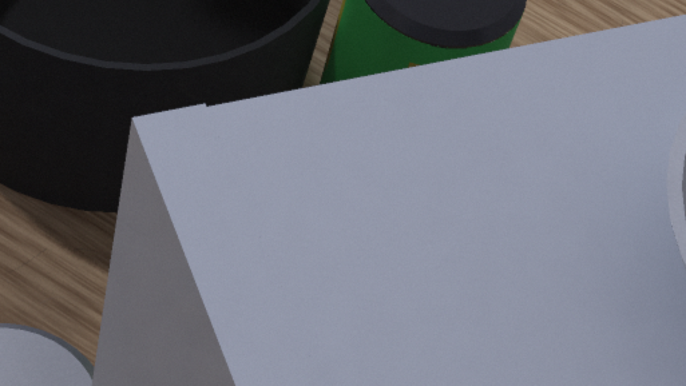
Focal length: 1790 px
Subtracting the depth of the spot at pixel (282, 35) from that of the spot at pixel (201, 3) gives 12.0 cm.
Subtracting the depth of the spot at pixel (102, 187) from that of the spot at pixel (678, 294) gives -35.3 cm.
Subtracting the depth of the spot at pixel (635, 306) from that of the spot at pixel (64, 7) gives 42.2 cm.
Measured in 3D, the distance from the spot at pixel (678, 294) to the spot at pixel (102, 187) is 38.8 cm.
